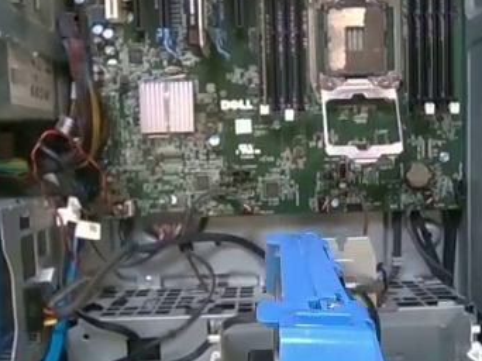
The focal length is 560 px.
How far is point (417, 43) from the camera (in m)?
0.471
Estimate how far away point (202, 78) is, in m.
0.472
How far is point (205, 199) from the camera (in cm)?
48.3
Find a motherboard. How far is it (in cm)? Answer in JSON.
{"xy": [268, 4], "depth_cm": 46.6}
